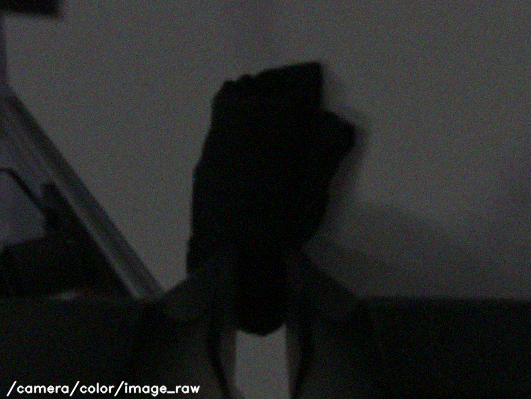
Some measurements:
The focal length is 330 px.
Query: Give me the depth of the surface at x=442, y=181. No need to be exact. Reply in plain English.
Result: The surface at x=442, y=181 has a depth from the camera of 11 cm.
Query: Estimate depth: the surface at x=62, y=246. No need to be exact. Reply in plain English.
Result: Measured from the camera, the surface at x=62, y=246 is 33 cm away.
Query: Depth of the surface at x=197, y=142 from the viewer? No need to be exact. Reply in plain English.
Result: Measured from the camera, the surface at x=197, y=142 is 20 cm away.
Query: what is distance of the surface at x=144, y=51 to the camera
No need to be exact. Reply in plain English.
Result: The range from the camera to the surface at x=144, y=51 is 21 cm.
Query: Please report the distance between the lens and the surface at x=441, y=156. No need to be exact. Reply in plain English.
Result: The distance between the lens and the surface at x=441, y=156 is 11 cm.
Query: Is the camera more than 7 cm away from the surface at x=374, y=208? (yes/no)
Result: yes
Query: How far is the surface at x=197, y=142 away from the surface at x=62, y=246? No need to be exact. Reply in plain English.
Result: The distance from the surface at x=197, y=142 to the surface at x=62, y=246 is 23 cm.
